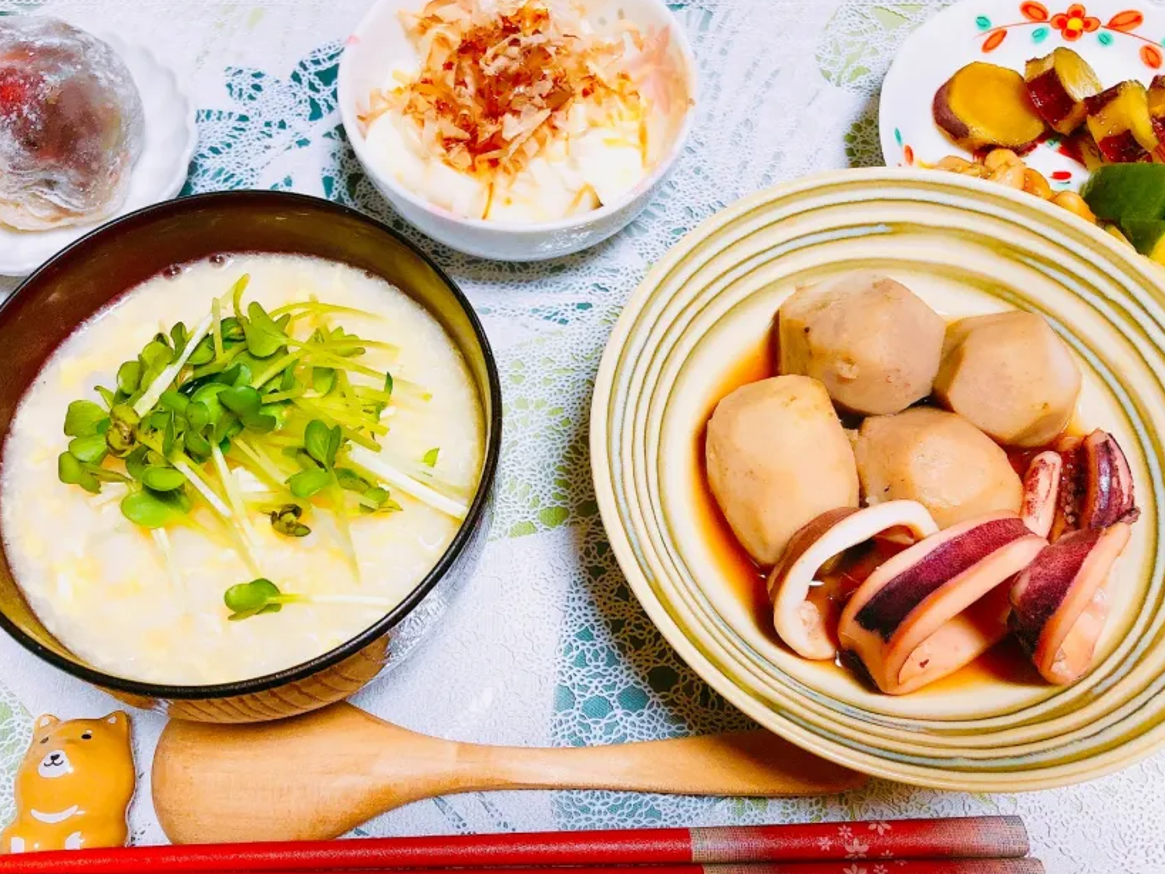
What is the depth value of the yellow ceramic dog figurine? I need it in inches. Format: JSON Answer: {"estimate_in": 9.6}
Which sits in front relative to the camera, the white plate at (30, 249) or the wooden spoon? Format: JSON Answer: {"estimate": "wooden spoon"}
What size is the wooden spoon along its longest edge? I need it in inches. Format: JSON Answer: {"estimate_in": 5.7}
